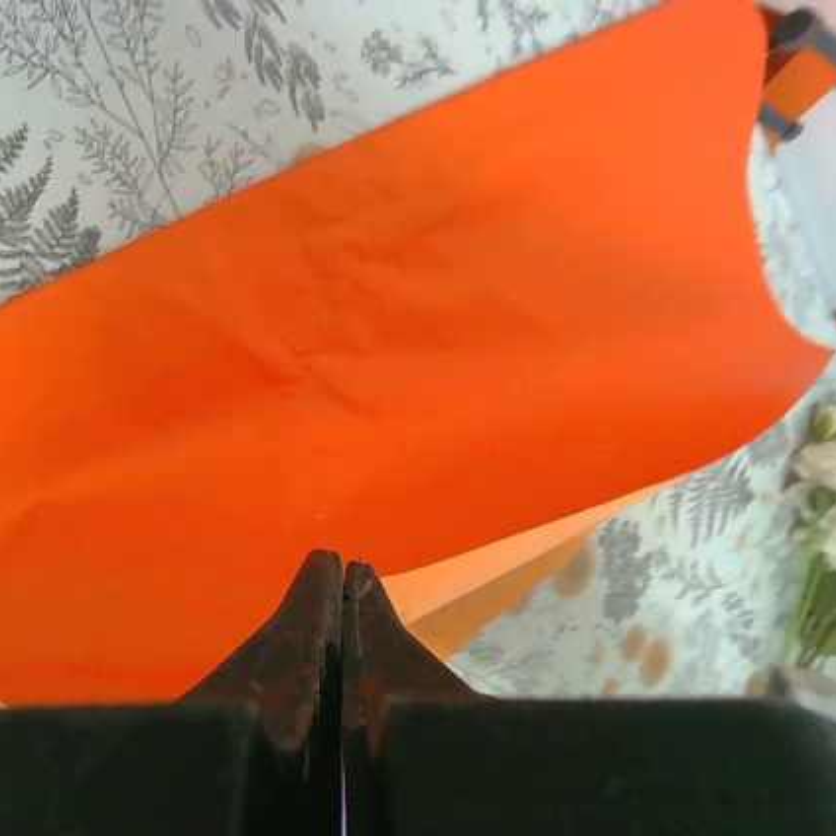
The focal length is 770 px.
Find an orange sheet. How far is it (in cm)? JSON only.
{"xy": [489, 320], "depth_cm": 41.2}
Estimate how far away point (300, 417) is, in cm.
35.8
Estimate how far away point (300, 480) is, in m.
0.362
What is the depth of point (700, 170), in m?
0.487
